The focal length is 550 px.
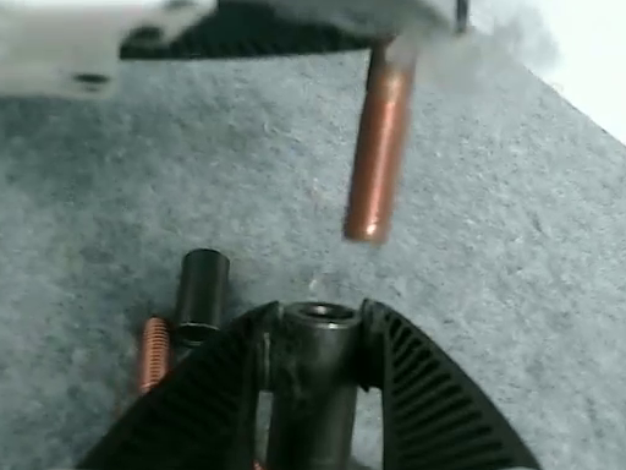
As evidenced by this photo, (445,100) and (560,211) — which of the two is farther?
(445,100)

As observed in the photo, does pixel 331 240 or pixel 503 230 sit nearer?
pixel 331 240

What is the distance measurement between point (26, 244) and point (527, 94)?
1.225 ft

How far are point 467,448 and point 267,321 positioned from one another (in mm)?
51

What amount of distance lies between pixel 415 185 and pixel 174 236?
138 mm

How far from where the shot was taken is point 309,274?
9.41 inches

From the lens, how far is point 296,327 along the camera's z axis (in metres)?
0.12

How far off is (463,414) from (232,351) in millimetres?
45

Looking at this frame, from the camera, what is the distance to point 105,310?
202 millimetres

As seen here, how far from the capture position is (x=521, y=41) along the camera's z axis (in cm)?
46.2

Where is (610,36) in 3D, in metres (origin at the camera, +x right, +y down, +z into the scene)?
(0.233, -0.156, 0.413)

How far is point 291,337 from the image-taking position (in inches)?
4.57

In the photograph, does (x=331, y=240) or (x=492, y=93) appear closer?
(x=331, y=240)

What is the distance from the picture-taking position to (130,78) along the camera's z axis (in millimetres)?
283

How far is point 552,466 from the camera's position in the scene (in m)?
0.22

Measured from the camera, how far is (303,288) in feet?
0.77

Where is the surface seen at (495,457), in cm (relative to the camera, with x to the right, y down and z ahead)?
(2.7, 3.3, 8.2)

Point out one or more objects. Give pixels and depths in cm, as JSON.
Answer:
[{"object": "upright sleeve", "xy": [311, 389], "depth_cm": 11.6}]
